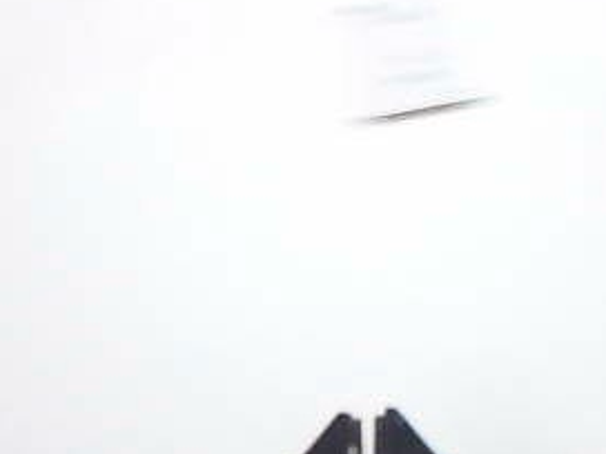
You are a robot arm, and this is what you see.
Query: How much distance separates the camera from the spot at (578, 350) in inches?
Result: 29.7 in
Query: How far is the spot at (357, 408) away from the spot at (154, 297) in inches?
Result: 6.8 in
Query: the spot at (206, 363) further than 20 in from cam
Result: yes
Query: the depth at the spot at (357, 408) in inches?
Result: 30.2 in
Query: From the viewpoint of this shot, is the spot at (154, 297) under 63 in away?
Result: yes
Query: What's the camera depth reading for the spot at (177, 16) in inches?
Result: 29.0 in
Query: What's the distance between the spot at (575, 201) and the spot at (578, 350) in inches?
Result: 4.5 in
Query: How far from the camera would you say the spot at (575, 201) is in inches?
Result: 29.0 in
